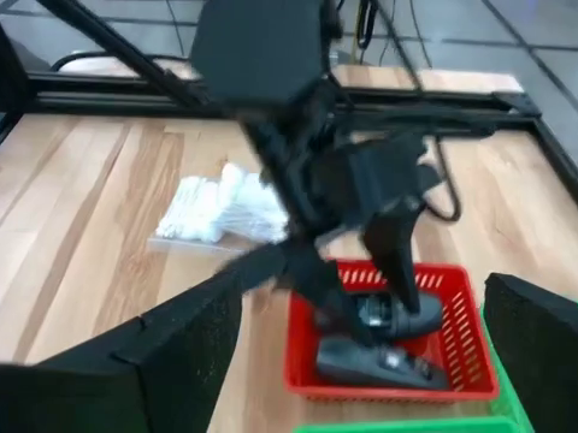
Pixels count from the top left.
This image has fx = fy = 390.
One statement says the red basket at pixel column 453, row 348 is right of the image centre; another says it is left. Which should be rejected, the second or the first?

The second

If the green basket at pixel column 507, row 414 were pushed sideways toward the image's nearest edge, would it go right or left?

Right

